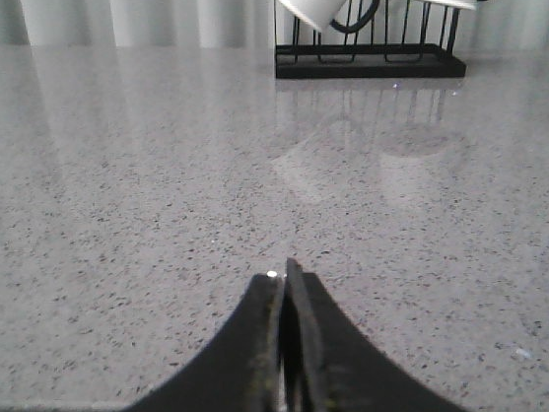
- How far into the scene is point (39, 210), counting from the camera?
A: 30 cm B: 52 cm C: 89 cm
- A
- From the camera, how far is point (65, 119)?
A: 45 cm B: 79 cm C: 247 cm D: 140 cm
- A
- How far from the camera would you say point (170, 359) is?
A: 34 cm B: 20 cm
- B
- Estimate the camera's range to point (246, 333).
A: 4 cm B: 6 cm C: 9 cm
- C
- I'm trying to figure out if point (94, 25) or point (540, 284) is closer to the camera. Which?
A: point (540, 284) B: point (94, 25)
- A
